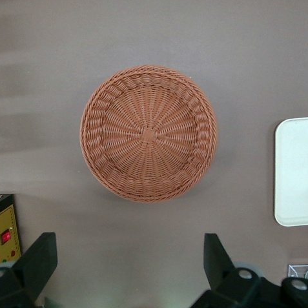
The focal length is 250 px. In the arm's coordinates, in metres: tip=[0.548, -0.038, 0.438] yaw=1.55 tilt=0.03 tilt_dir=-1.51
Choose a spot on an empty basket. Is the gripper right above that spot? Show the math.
Empty basket: at (148, 133)
Spot straight below the gripper: (150, 148)
Gap right in the picture ≈ -0.005 m
Gap up in the picture ≈ 0.035 m
Picture right, in the arm's axes = (cos(yaw), sin(yaw)) = (cos(1.55), sin(1.55)) = (0.021, 1.000)
Picture up, in the arm's axes = (-sin(yaw), cos(yaw)) = (-1.000, 0.021)
Move = gap right × picture right + gap up × picture up = -0.005 × (0.021, 1.000) + 0.035 × (-1.000, 0.021) = (-0.035, -0.004) m
New position = tip + move = (0.548, -0.038) + (-0.035, -0.004) = (0.513, -0.042) m
Distance to move = √((-0.035)² + (-0.004)²) = 0.035 m
Lined up (within 0.02 m)? 0.035 ≥ 0.02, so no
